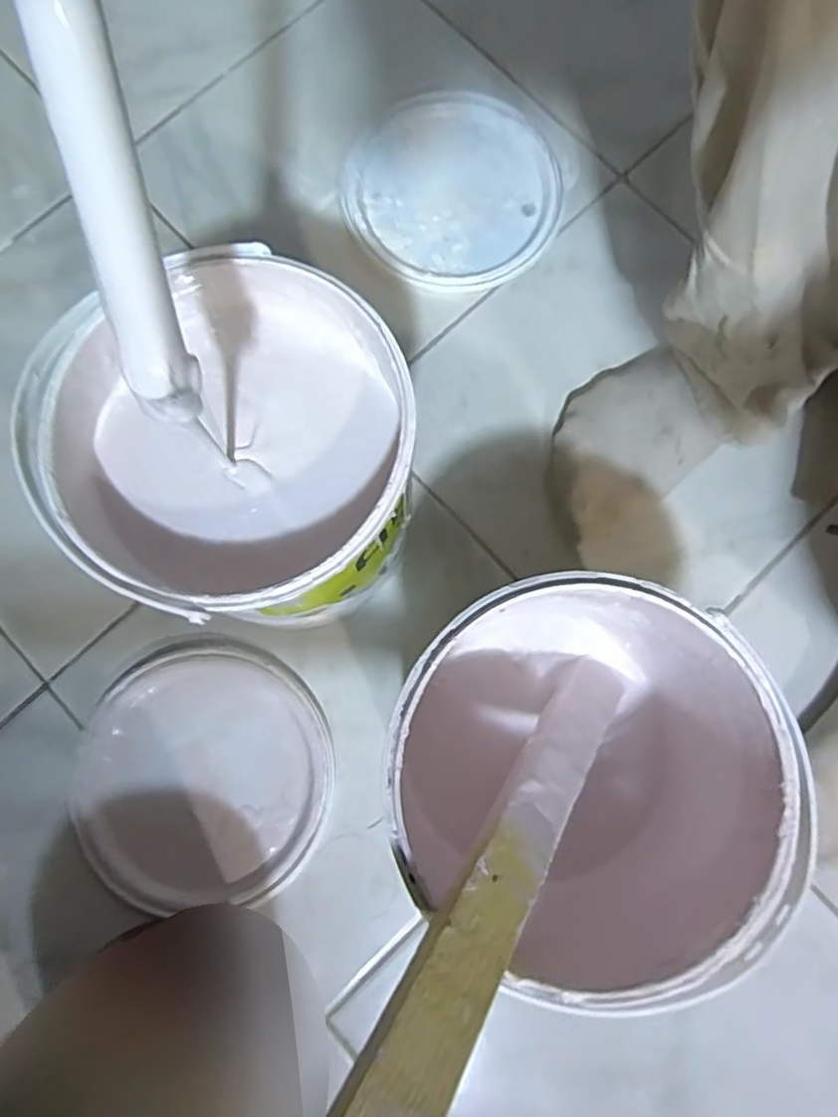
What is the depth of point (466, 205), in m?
0.52
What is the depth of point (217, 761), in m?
0.45
